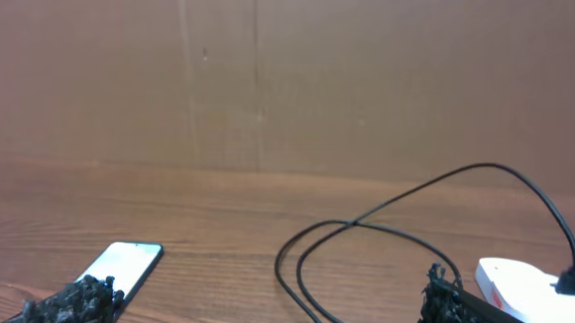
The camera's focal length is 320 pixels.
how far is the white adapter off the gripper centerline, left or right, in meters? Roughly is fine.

0.22 right

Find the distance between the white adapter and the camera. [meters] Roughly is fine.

0.28

